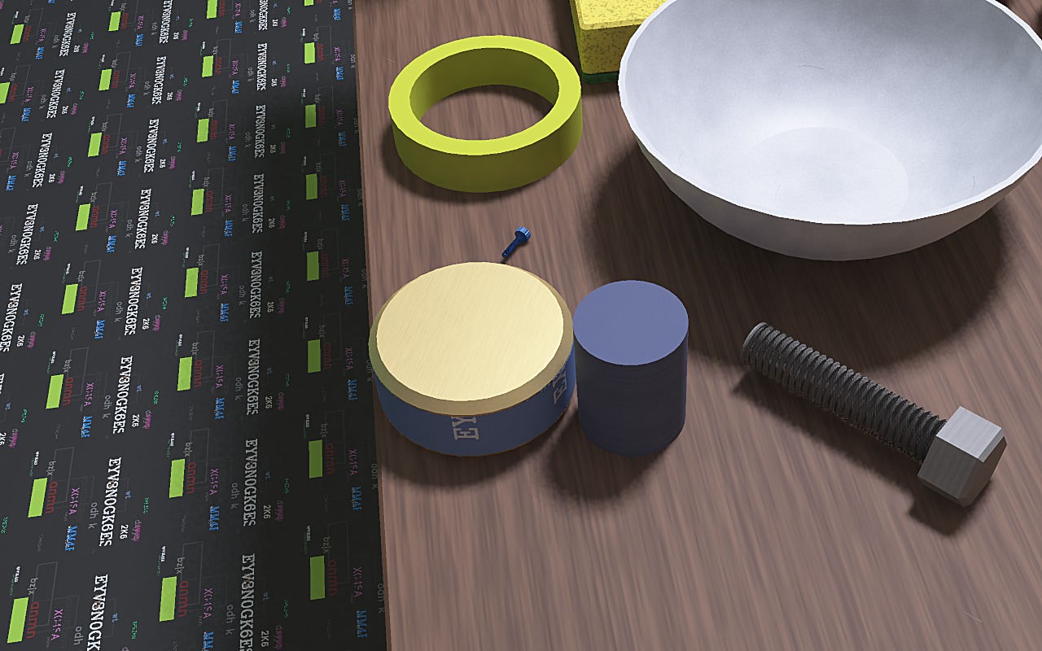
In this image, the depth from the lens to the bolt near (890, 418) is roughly 51.0cm.
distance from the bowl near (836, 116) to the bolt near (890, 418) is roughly 20.6cm
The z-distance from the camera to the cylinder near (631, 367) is 49.3cm.
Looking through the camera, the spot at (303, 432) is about 147.7cm away.
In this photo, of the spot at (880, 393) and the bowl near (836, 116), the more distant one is the bowl near (836, 116).
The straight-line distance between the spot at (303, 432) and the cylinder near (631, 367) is 103.0cm.
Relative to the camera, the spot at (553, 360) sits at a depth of 52.6cm.
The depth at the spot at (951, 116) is 63.2cm.
